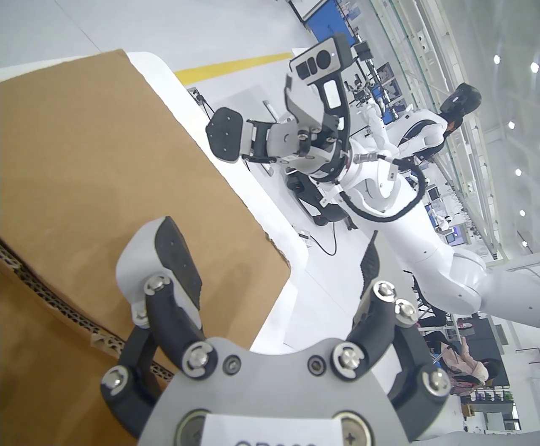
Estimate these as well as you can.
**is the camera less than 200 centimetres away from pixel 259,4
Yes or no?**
No

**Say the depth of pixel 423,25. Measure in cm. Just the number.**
428.7

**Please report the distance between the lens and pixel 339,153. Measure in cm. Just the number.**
24.7

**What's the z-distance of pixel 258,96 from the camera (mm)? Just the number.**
2011

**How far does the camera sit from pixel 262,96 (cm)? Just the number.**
207.5

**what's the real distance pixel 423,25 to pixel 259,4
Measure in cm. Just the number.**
415.1

